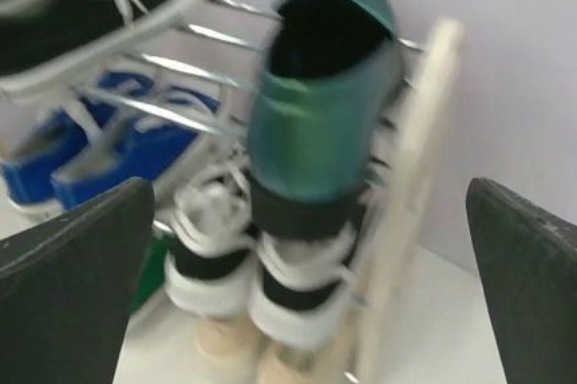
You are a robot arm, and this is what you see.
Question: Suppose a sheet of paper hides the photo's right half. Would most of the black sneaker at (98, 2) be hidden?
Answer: no

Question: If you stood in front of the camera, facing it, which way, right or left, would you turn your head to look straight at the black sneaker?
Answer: right

